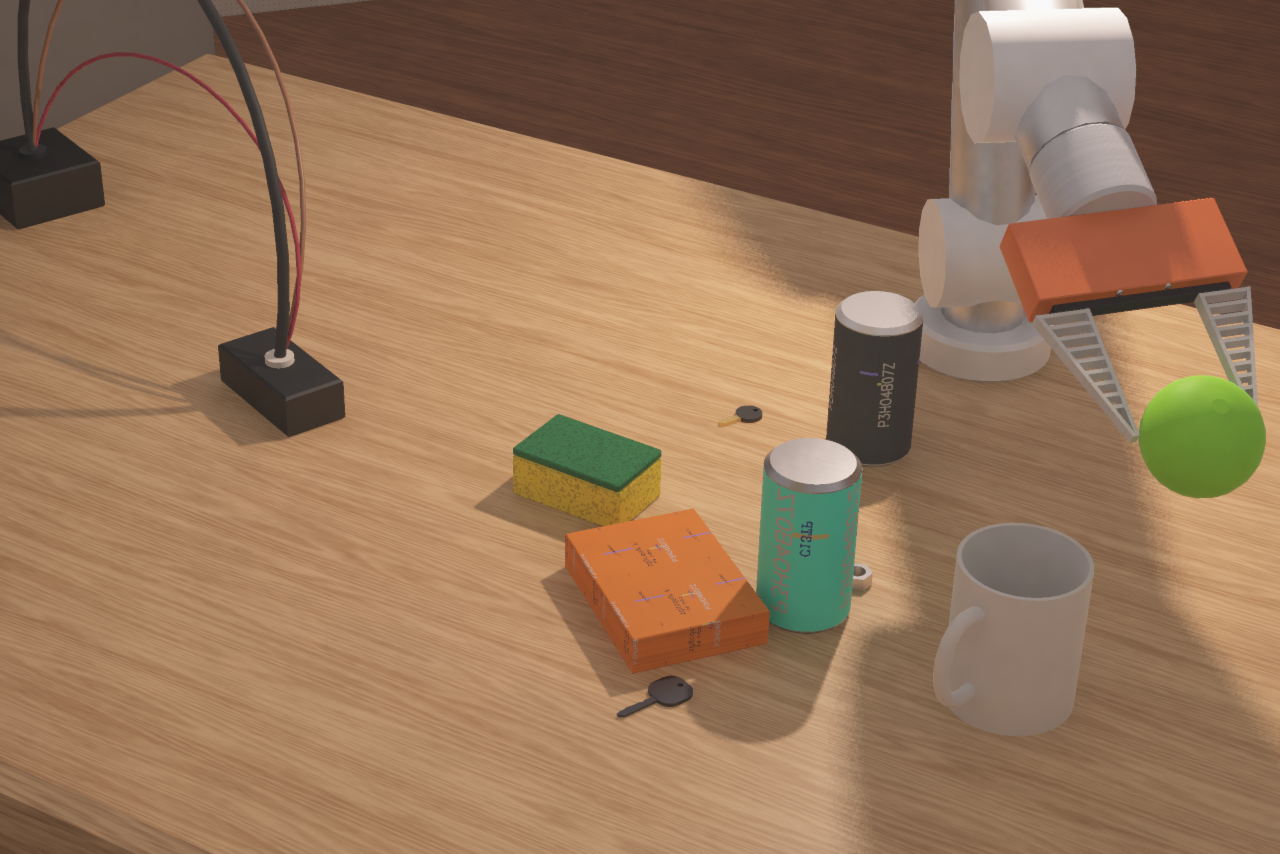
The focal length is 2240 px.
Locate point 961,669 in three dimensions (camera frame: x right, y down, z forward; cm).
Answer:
(20.7, 15.6, 144.0)

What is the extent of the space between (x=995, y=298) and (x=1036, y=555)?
0.392m

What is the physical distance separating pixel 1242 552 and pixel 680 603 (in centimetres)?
42.8

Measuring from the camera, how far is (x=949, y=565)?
1606mm

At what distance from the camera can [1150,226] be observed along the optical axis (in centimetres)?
145.8

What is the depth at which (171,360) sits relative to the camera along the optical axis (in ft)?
6.020

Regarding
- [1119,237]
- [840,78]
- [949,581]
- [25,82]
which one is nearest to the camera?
[1119,237]

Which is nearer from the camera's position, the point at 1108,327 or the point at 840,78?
the point at 1108,327

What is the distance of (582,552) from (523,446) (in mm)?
128

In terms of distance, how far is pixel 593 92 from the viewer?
3.886 m

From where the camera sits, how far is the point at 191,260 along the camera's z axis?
198.8cm

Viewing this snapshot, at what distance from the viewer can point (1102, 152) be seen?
145.8cm

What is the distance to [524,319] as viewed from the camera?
6.257 feet

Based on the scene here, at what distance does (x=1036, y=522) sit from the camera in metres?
1.656

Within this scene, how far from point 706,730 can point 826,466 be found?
194 millimetres

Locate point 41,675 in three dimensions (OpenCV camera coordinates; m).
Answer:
(-0.395, 0.164, 1.476)

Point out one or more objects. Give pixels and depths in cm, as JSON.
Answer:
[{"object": "sponge", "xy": [586, 471], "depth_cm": 162.7}, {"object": "key", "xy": [744, 415], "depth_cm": 177.2}]

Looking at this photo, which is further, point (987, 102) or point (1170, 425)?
point (987, 102)
